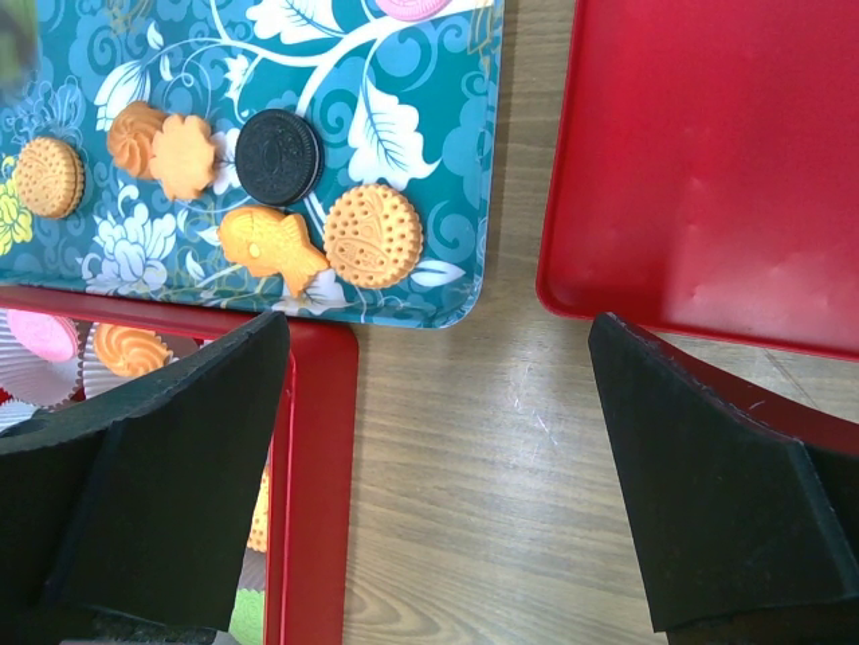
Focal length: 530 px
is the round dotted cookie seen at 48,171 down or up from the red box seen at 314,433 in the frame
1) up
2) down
1
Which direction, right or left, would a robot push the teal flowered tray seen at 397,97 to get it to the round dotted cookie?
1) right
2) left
2
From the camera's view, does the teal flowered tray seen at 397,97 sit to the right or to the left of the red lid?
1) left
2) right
1
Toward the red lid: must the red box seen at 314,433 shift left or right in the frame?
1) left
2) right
2
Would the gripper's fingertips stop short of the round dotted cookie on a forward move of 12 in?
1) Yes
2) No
2
